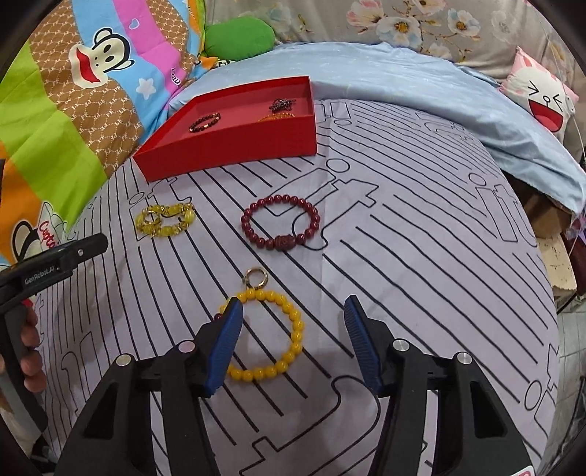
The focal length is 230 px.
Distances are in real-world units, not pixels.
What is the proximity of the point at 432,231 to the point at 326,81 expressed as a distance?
1.176 ft

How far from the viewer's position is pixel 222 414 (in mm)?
108

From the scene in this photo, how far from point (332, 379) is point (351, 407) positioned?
0.021 m

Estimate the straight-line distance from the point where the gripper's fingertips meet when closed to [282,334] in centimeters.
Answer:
2.3

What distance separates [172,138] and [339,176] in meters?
0.294

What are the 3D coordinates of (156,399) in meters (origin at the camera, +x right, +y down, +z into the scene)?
(-0.098, 0.109, 0.111)

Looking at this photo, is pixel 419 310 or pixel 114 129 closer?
pixel 419 310

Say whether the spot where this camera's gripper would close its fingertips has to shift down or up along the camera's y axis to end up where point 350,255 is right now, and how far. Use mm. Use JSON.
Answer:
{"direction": "up", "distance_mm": 30}

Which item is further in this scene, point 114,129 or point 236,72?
point 236,72

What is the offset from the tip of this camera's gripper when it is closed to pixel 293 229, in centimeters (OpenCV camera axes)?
(-0.2, -5.0, 5.6)

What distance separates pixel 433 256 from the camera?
0.152m

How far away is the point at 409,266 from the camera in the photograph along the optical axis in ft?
0.497

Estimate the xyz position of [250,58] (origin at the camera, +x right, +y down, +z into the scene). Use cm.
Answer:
(-18.6, -80.6, 71.4)

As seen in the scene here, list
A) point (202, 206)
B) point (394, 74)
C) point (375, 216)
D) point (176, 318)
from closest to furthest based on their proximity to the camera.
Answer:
point (176, 318) < point (375, 216) < point (202, 206) < point (394, 74)

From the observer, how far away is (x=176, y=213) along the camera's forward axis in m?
0.216

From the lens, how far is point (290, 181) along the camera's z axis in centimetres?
22.1

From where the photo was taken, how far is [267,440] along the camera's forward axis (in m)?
0.096

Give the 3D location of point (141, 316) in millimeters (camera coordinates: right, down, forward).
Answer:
(-128, 59, 154)

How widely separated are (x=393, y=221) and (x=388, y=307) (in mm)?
75

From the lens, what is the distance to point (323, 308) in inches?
5.66

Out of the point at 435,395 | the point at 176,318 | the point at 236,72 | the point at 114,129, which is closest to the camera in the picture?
the point at 435,395

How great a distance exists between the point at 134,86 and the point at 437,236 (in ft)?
2.052

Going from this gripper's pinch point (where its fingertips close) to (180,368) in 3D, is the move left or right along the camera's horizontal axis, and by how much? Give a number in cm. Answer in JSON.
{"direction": "left", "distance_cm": 3.9}

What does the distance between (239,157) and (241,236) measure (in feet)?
0.372

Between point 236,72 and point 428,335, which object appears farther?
point 236,72

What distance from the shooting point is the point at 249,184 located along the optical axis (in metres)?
0.226

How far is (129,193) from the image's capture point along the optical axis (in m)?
0.265
